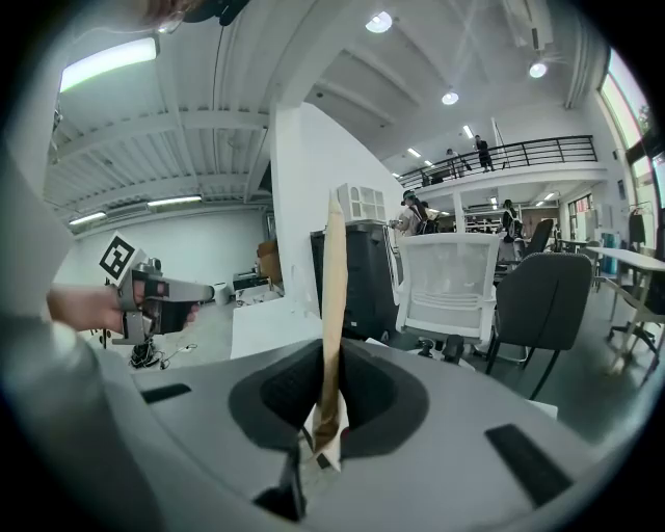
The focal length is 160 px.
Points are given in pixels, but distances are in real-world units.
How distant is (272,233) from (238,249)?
194.8 centimetres

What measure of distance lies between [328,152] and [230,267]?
376.2 centimetres

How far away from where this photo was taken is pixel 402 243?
70.0cm

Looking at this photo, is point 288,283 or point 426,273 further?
point 288,283

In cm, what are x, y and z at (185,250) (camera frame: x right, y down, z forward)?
(-385.0, -34.6, 324.5)

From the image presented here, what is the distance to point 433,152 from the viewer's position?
443.4cm

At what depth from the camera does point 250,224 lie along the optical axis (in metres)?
4.146

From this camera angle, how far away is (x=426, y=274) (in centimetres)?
70.0

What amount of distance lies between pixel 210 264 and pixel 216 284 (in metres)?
0.567

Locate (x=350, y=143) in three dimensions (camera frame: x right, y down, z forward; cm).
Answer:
(37.2, -236.8, 264.2)

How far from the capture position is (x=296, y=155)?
121.2 cm

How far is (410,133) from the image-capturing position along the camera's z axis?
4.306m

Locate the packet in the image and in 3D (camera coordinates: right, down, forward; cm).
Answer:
(334,291), at (0.2, 1.8, 10.3)

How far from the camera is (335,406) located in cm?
9.0

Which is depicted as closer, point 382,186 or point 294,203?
point 294,203

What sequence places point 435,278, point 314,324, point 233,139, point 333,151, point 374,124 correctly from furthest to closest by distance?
point 374,124
point 333,151
point 233,139
point 314,324
point 435,278

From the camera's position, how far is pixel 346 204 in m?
2.481

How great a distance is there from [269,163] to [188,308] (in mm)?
2791
